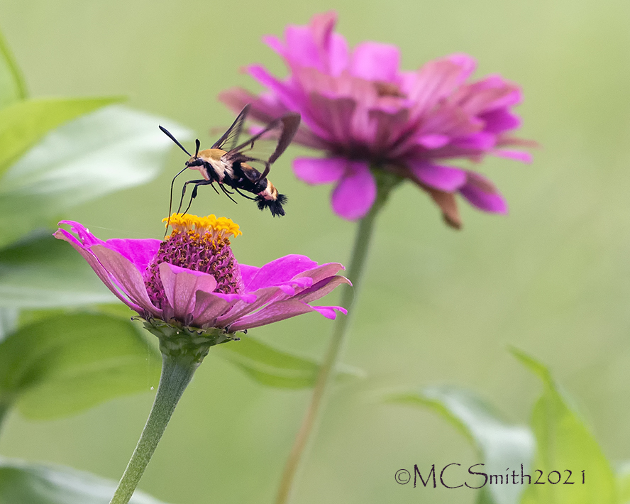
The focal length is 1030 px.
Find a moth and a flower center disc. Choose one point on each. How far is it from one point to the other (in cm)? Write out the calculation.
Moth: pixel (240, 162), depth ≈ 23.9 cm
Flower center disc: pixel (197, 253), depth ≈ 24.0 cm
Gap in the image plane ≈ 2.3 cm
Depth gap = 24.0 - 23.9 = 0.1 cm
Straight-line distance = √(gap in the image plane² + depth gap²) = √(2.3² + 0.1²) = 2.3 cm
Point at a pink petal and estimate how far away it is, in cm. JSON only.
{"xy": [281, 314], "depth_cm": 21.7}
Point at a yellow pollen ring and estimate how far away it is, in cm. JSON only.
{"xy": [203, 225], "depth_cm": 24.4}
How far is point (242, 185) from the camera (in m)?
0.24
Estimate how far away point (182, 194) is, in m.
0.24
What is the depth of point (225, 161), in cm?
23.5
